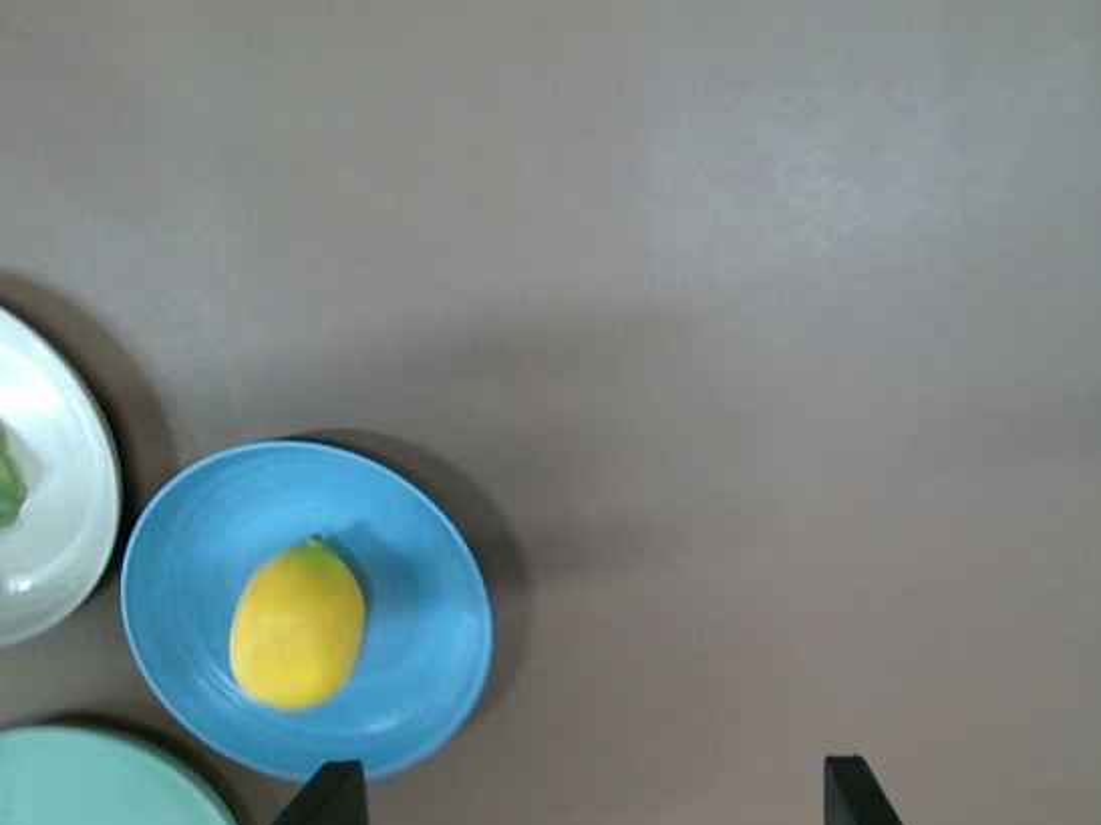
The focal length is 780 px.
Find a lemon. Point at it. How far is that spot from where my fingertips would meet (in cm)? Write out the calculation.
Where the fingertips would meet: pixel (597, 769), depth ≈ 16.4 cm
Lemon: pixel (300, 628), depth ≈ 38.5 cm
Ahead = object depth − fingertip depth = 38.5 − 16.4 = 22.1 cm
Right of the fingertips ≈ -16.2 cm
Down from the fingertips ≈ 1.1 cm
Straight-line distance = √(ahead² + right² + down²) = √(22.1² + (-16.2)² + 1.1²) = 27.4 cm
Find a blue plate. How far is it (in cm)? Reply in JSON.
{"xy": [423, 602], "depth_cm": 43.5}
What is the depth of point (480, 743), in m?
0.465
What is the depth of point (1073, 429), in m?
0.410
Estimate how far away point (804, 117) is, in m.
0.374
